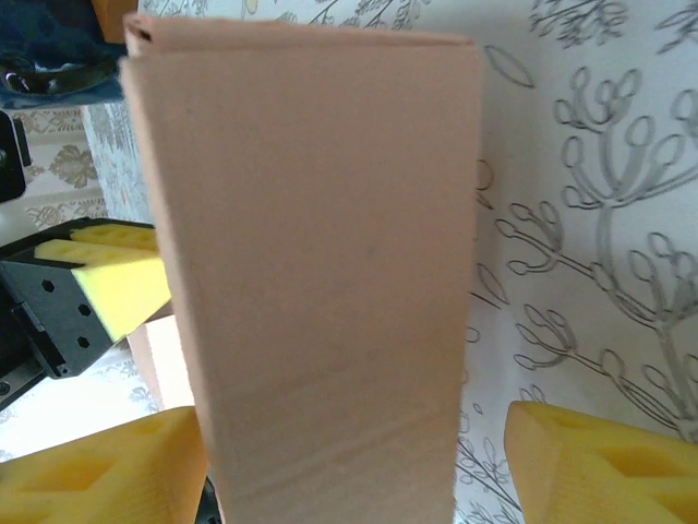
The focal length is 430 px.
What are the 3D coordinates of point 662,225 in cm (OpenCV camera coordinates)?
(5.2, -0.6, 7.1)

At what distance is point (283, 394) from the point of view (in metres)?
0.069

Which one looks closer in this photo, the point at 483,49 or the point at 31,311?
the point at 483,49

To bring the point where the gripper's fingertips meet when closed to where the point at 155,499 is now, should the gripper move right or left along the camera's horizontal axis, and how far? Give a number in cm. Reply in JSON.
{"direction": "left", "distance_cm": 3.4}

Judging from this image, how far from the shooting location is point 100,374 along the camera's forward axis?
719mm

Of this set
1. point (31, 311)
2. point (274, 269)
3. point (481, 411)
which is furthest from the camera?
point (31, 311)

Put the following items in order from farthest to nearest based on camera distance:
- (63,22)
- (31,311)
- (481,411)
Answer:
(63,22) > (31,311) > (481,411)

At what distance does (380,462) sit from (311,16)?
12.7 centimetres

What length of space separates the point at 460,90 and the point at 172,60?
40 mm

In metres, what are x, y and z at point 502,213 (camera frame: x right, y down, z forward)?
(0.033, -0.011, 0.095)

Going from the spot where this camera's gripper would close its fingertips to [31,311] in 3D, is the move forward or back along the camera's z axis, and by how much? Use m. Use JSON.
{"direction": "forward", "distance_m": 0.094}

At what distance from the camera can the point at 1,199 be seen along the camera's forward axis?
199mm

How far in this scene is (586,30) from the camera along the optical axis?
0.072 m

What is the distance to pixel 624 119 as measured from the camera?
0.071 m

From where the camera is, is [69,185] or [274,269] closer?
[274,269]

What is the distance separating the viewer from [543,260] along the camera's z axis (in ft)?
0.294

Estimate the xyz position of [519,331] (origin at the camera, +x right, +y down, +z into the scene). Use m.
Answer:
(0.039, 0.016, 0.099)

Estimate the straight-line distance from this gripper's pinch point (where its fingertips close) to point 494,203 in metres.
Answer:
0.058

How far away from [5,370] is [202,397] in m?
0.185

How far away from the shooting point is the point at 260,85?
5.2cm

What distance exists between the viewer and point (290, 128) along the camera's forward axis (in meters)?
0.055

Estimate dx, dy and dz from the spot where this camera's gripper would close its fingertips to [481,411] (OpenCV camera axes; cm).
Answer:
(3.4, 0.5, 2.2)

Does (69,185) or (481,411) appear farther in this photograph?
(69,185)

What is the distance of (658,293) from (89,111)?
636 millimetres

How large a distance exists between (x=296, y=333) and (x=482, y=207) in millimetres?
56

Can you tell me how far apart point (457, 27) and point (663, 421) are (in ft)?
0.292

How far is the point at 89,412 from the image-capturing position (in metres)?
0.714
